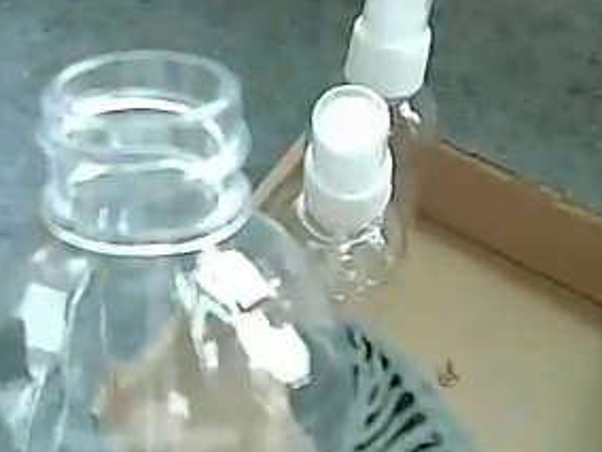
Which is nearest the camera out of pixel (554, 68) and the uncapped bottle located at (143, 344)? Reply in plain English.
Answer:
Of pixel (554, 68) and the uncapped bottle located at (143, 344), the one in front from the camera's view is the uncapped bottle located at (143, 344).
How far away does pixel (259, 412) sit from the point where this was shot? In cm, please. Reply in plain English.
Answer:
In camera coordinates, pixel (259, 412) has a depth of 10.2 cm.
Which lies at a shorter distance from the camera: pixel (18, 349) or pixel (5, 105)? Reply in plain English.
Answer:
Comparing pixel (18, 349) and pixel (5, 105), the smaller distance from the camera belongs to pixel (18, 349).
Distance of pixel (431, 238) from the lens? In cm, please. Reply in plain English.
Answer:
The depth at pixel (431, 238) is 37.8 cm.
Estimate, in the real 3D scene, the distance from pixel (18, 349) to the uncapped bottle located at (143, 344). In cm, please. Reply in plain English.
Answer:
Pixel (18, 349) and the uncapped bottle located at (143, 344) sit about 1.4 cm from each other.
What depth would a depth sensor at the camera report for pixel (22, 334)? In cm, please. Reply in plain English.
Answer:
Pixel (22, 334) lies at roughly 10.0 cm from the camera.
